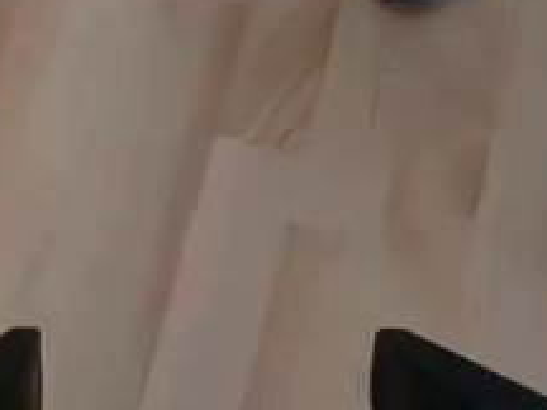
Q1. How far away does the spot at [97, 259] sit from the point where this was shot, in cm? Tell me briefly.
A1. The z-distance from the camera to the spot at [97, 259] is 39.3 cm.

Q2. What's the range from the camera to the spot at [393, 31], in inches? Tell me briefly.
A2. The spot at [393, 31] sits 18.2 in from the camera.

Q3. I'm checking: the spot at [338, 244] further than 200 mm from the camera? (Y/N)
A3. Y.

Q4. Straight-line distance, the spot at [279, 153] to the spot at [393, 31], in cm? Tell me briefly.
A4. The Euclidean distance from the spot at [279, 153] to the spot at [393, 31] measures 9.7 cm.

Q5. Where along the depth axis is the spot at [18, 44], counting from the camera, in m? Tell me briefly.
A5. The spot at [18, 44] is at a depth of 0.418 m.

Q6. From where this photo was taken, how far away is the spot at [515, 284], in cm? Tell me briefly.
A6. The z-distance from the camera to the spot at [515, 284] is 43.2 cm.

